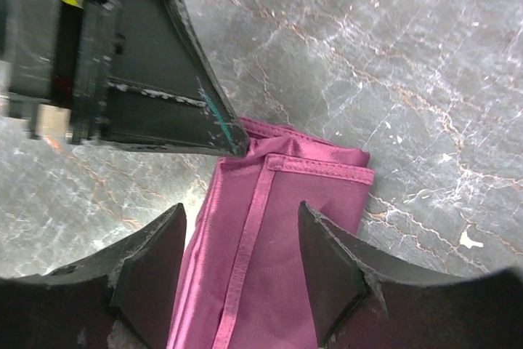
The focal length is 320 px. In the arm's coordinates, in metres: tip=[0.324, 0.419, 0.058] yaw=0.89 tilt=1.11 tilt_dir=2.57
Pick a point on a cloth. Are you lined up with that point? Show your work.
Cloth: pixel (242, 305)
Where the gripper would land if it went straight down: (251, 215)
Offset right in the image ≈ -0.006 m
Offset up in the image ≈ -0.048 m
Image right, in the arm's axes = (cos(yaw), sin(yaw)) = (cos(0.89), sin(0.89)) = (0.629, 0.777)
Image up, in the arm's axes = (-sin(yaw), cos(yaw)) = (-0.777, 0.629)
Move = offset right × image right + offset up × image up = -0.006 × (0.629, 0.777) + (-0.048) × (-0.777, 0.629) = (0.034, -0.035) m
Target = tip + move = (0.324, 0.419) + (0.034, -0.035) = (0.358, 0.384) m
Distance to move = √(0.034² + (-0.035)²) = 0.049 m
Lined up (within 0.02 m)? 0.049 ≥ 0.02, so no
